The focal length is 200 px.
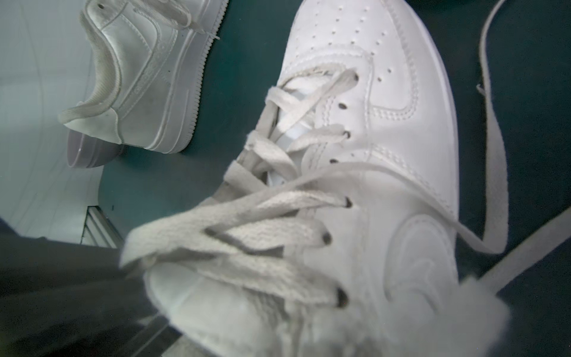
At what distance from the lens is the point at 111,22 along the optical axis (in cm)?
18.9

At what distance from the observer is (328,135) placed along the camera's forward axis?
0.303ft

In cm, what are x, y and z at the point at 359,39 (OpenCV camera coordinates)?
(3.5, -6.2, 9.8)

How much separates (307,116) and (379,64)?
1.54 inches

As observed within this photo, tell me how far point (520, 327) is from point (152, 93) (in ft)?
1.10

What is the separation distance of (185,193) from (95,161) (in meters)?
0.24

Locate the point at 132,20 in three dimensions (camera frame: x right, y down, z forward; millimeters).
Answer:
(-154, -143, 197)

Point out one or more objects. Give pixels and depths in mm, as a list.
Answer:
- shoe (385, 124): 88 mm

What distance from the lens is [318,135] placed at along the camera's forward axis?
0.09 metres

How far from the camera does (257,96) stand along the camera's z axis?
0.21 m

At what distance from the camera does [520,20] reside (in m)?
0.11

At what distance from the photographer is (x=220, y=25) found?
261mm

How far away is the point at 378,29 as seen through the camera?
0.10 m

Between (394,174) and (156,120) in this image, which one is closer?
(394,174)

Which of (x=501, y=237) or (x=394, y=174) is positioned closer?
(x=394, y=174)

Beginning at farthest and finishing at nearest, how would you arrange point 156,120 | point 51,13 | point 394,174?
1. point 51,13
2. point 156,120
3. point 394,174

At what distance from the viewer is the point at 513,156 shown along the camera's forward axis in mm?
106

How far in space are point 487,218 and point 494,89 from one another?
67 mm
